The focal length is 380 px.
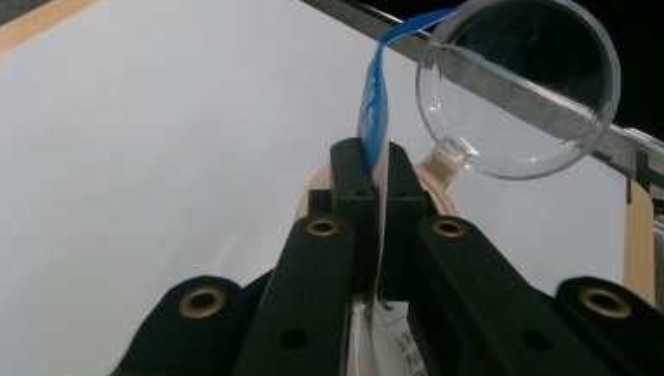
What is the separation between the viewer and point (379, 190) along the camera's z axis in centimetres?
9.1

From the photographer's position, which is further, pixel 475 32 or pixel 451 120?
pixel 451 120

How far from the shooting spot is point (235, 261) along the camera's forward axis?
0.805 ft

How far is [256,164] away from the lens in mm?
284

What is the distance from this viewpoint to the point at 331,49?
0.363m

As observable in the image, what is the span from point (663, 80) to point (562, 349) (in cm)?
129.9

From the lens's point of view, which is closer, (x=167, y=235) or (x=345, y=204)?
(x=345, y=204)

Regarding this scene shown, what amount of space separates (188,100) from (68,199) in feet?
0.362

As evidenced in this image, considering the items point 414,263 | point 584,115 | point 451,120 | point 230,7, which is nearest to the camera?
point 414,263

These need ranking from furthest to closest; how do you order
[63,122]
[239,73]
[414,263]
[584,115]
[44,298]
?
[239,73]
[63,122]
[44,298]
[584,115]
[414,263]

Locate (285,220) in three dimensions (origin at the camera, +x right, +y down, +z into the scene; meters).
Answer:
(-0.032, 0.022, 0.267)

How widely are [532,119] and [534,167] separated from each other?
0.85 inches

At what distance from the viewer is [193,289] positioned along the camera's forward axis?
65mm

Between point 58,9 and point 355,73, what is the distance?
271 millimetres

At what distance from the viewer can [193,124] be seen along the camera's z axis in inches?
11.42

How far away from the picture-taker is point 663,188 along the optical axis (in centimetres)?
129.3

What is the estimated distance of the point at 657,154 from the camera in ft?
4.509

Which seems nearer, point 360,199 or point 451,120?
point 360,199

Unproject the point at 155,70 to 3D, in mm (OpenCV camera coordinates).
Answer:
(-144, -96, 308)

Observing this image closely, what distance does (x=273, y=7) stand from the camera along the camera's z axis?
0.377 meters

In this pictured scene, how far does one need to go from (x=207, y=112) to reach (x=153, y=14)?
123 millimetres

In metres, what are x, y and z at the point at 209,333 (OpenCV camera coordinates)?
(-0.018, 0.021, 0.056)

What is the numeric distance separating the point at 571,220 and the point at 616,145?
1381 millimetres
